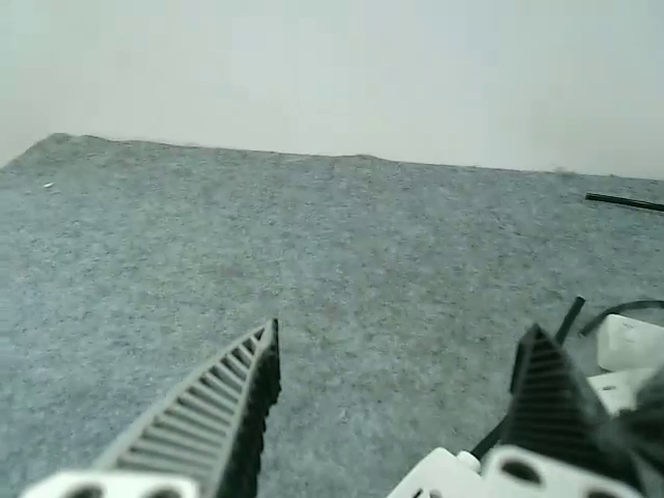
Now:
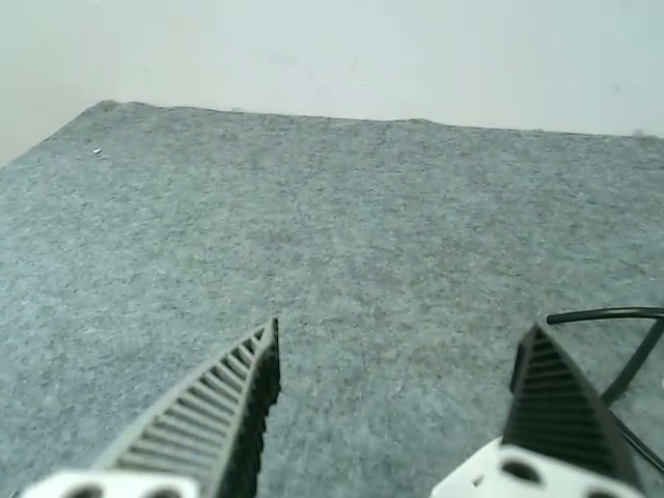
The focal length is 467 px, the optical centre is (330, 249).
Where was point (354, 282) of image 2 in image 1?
[302, 314]
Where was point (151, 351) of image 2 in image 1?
[103, 388]
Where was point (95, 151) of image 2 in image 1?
[47, 186]
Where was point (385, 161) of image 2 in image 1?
[333, 195]
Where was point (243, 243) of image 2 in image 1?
[196, 277]
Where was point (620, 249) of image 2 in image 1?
[542, 277]
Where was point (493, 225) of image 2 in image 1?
[431, 256]
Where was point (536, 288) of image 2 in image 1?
[469, 315]
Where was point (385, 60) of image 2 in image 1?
[331, 101]
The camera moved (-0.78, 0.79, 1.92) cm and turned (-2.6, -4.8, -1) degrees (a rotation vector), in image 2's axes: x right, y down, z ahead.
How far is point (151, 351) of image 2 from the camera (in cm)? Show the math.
Match in image 1: (103, 388)
Lens distortion: small
With the camera's turn undone = (103, 388) rotated by (2.6, 4.8, 1) degrees = (150, 357)
Shift in y = 357 − 351 = 6 px, too small to triangulate
Depth by eye ≈ 26.6 cm
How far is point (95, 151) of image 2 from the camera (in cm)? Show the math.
Match in image 1: (47, 186)
Lens distortion: small
With the camera's turn undone = (47, 186) rotated by (2.6, 4.8, 1) degrees = (97, 163)
Shift in y = 163 − 151 = 12 px
Pixels from centre = 163 − 249 = -86 px
Depth = (focal length × move down − pixels from centre × move ahead) / shift = (467 × 0.79 − (-86) × 1.92) / 12 = (368.93 − (-165.12)) / 12 = 534.05 / 12 = 44.5 cm
